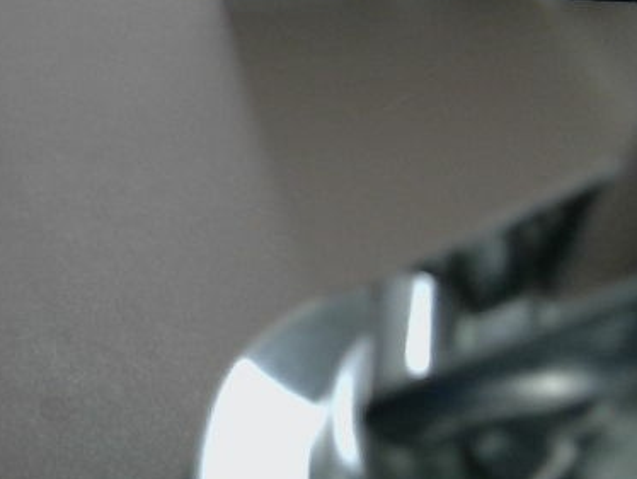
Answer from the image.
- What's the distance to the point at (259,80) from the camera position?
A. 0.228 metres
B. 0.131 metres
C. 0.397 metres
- C. 0.397 metres
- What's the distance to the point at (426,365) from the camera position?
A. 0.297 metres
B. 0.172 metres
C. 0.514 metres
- B. 0.172 metres
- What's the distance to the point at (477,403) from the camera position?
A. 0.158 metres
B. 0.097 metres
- A. 0.158 metres
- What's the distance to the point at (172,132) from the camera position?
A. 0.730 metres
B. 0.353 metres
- B. 0.353 metres
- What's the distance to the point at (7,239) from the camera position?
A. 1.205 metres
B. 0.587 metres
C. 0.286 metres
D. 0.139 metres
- C. 0.286 metres
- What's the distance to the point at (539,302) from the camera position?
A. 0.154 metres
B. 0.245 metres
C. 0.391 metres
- A. 0.154 metres
